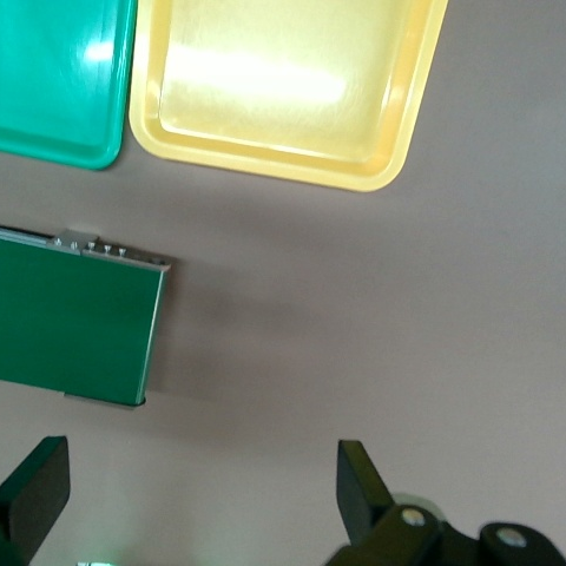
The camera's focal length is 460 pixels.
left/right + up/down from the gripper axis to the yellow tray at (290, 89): Right: 0.065 meters, up: 0.216 meters
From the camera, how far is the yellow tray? Approximately 0.440 meters
